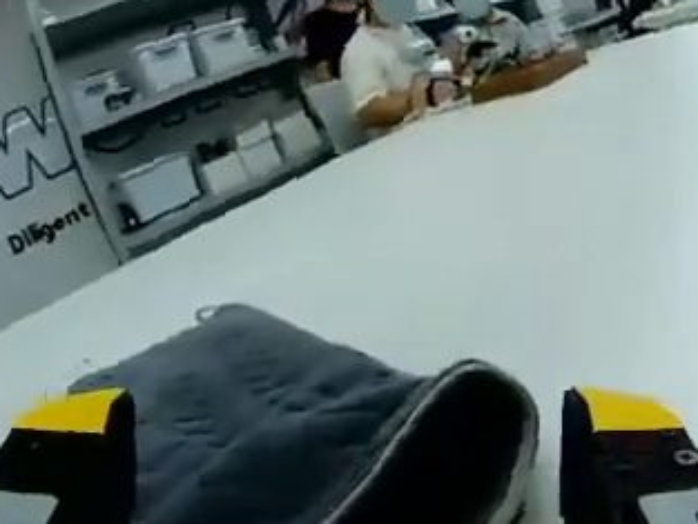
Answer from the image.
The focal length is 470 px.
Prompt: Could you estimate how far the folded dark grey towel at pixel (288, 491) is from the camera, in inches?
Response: It's roughly 6 in from the lens.

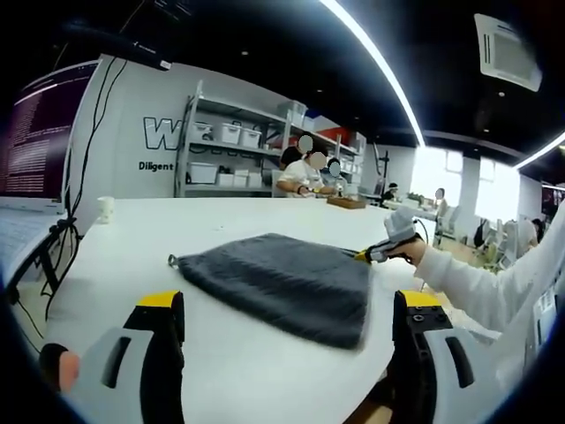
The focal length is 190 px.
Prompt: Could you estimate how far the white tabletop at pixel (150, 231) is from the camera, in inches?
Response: It's roughly 18 in from the lens.

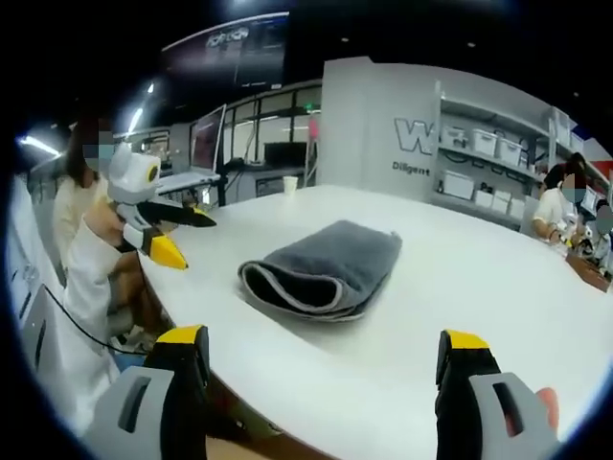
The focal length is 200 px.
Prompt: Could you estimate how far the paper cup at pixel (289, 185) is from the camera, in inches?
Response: It's roughly 36 in from the lens.

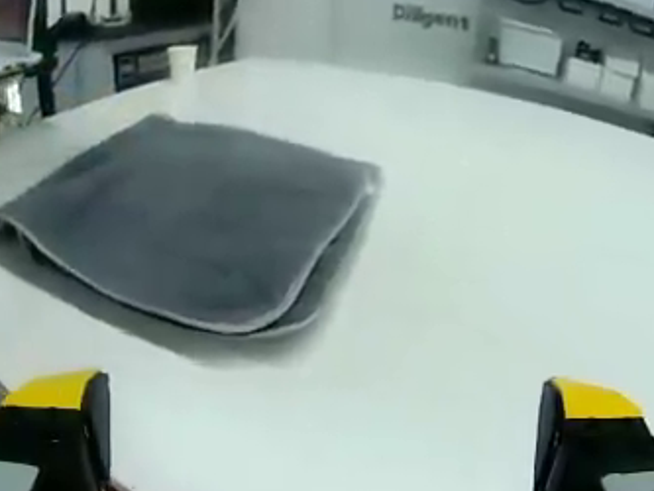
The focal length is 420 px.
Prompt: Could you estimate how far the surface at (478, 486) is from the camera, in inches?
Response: It's roughly 7 in from the lens.

